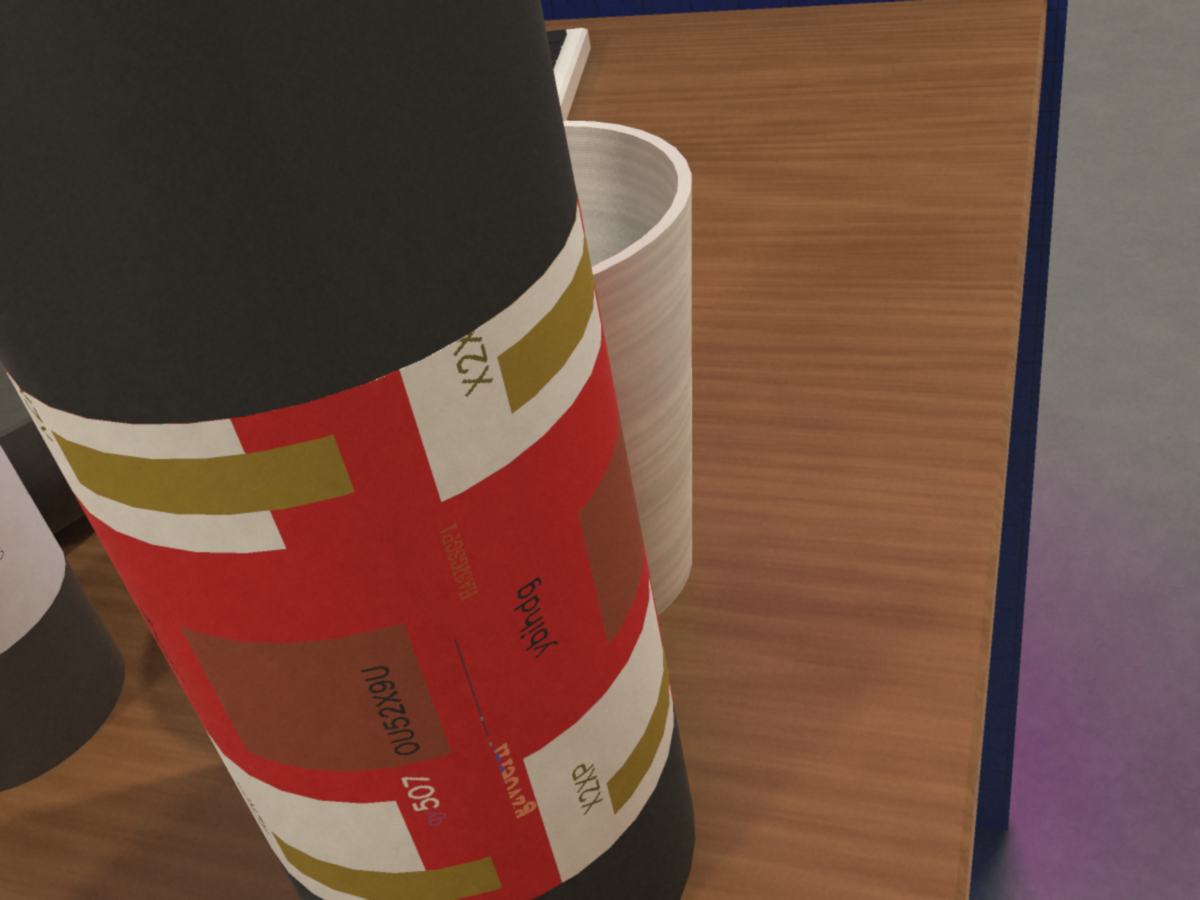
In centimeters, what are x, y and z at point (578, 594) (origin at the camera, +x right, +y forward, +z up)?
(-0.3, 19.6, -2.3)

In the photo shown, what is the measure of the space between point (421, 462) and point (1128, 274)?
1.711 metres

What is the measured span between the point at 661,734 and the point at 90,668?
0.171 m

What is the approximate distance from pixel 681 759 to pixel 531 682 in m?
0.076

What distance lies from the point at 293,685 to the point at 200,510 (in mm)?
35

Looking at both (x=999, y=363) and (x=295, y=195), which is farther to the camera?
(x=999, y=363)

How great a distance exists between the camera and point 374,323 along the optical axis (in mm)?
150

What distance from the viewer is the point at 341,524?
0.541 ft

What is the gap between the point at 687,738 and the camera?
0.972ft

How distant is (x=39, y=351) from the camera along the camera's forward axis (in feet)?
0.504

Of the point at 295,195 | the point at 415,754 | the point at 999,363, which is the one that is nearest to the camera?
the point at 295,195

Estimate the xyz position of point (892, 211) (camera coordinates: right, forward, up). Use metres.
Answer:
(0.113, 0.478, 0.092)

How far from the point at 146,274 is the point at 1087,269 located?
1.746m

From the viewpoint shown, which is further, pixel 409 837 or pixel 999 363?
pixel 999 363

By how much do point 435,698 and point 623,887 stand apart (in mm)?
75

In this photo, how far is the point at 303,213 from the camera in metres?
0.139

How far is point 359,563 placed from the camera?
6.66 inches

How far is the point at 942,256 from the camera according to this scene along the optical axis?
0.446 m

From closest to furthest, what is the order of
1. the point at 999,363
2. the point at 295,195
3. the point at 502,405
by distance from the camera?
1. the point at 295,195
2. the point at 502,405
3. the point at 999,363

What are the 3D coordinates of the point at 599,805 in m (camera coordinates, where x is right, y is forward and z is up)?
(0.000, 0.222, -0.064)

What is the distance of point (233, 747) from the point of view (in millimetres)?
206

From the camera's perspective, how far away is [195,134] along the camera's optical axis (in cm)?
13.1

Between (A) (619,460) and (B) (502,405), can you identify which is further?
(A) (619,460)
